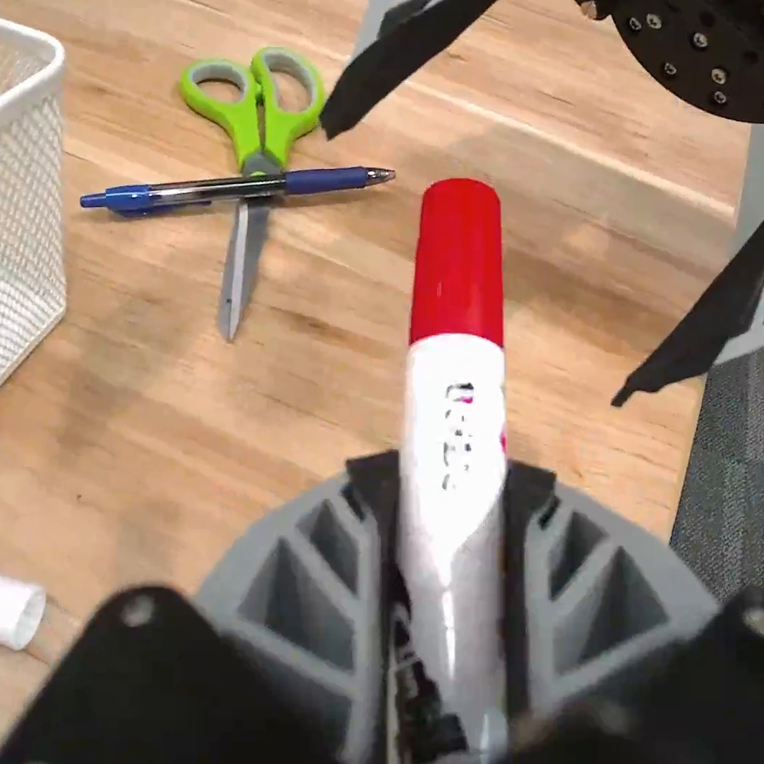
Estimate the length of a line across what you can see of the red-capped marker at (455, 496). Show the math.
True span ≈ 1.5 cm
Endpoints: (400, 496), (501, 497)
Span in pixels = √((501 - 400)² + (497 - 496)²) = 101 px
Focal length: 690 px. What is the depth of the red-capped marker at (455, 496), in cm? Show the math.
Depth = focal length × true span / span in pixels = 690 × 1.5 / 101 = 10.2 cm
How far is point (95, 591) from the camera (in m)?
0.195
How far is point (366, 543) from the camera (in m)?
0.089
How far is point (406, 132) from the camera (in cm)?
39.3
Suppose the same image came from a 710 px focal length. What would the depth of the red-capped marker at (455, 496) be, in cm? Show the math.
Depth = focal length × true span / span in pixels = 710 × 1.5 / 101 = 10.5 cm
